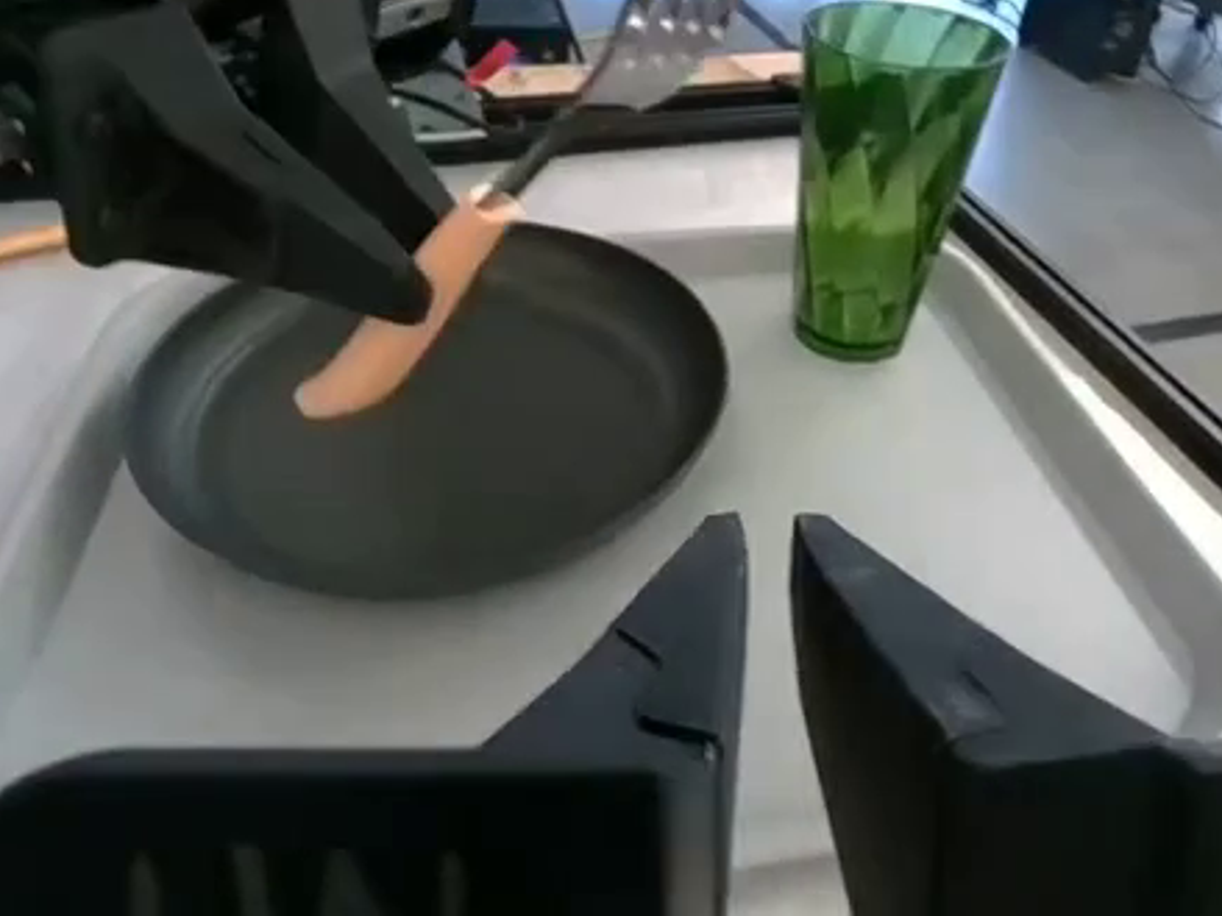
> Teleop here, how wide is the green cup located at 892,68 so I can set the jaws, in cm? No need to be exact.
around 7 centimetres
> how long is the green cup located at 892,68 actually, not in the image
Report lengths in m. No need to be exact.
around 0.17 metres
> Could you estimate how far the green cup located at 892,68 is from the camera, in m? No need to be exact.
around 0.37 metres
